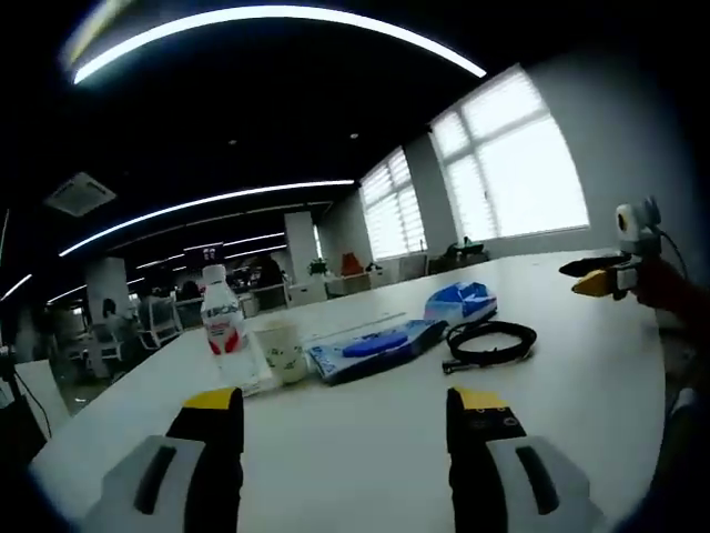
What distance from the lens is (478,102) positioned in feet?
5.94

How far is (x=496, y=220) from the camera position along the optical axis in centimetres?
220.2

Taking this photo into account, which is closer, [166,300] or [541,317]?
[541,317]

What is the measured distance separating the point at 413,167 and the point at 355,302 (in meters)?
3.15

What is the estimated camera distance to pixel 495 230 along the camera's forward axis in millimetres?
2247

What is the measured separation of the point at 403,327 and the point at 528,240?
87.71 inches

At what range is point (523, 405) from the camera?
0.14 m

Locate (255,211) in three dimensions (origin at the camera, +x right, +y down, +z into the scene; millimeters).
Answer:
(-2243, -1684, 5115)

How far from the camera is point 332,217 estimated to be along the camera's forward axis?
19.909 feet

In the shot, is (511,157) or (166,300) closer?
(511,157)

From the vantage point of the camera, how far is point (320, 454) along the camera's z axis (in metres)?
0.15

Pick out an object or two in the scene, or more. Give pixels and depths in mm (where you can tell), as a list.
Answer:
- coiled black cable (488, 341)
- white table (366, 455): 147 mm
- blue case (462, 300): 370 mm
- bottle (223, 325): 259 mm
- paper cup (282, 351): 287 mm
- flat blue pack (372, 349): 326 mm

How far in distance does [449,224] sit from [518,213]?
105.4 cm

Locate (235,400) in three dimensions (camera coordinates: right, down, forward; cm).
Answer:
(-5.1, 5.2, 8.7)

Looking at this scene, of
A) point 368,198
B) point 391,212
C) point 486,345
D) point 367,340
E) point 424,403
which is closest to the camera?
point 424,403

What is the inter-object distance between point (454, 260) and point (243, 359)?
246.4cm

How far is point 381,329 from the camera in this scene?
48.7cm

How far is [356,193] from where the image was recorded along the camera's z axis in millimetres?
5229
